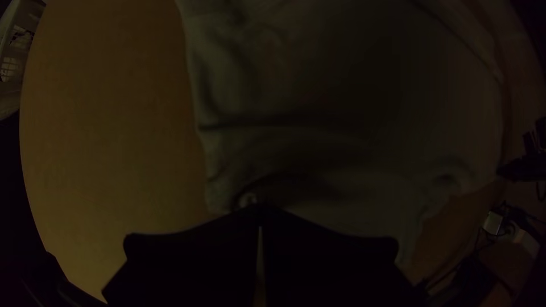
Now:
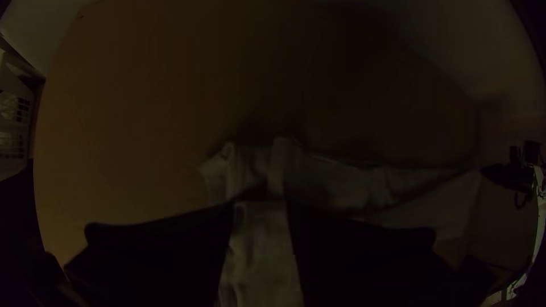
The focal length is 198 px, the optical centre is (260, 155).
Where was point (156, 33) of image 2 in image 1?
out of view
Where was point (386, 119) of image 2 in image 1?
out of view
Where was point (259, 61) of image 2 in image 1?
out of view
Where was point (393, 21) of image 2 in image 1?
out of view
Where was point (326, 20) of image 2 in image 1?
out of view
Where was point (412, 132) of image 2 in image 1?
out of view
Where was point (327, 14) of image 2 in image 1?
out of view
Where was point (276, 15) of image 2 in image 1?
out of view
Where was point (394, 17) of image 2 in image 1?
out of view
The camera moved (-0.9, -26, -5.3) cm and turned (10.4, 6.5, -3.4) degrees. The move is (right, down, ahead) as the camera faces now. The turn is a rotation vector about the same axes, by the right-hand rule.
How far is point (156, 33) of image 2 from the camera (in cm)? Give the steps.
In image 1: out of view, so can't triangulate
Estimated depth: about 18.9 cm
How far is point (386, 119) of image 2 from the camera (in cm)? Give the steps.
In image 1: out of view, so can't triangulate
Estimated depth: about 24.0 cm
